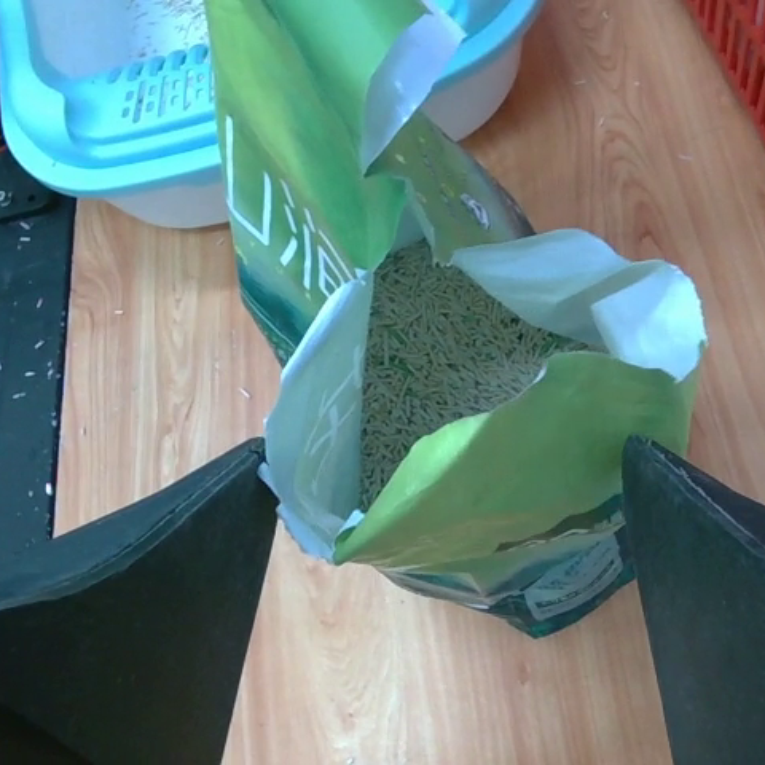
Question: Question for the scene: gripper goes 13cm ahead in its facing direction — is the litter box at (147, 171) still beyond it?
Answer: yep

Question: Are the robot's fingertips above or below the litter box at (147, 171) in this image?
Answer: below

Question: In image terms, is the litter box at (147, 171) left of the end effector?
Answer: yep

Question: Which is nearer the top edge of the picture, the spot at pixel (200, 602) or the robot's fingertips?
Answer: the robot's fingertips

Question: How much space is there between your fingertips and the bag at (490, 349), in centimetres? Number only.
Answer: 3.3

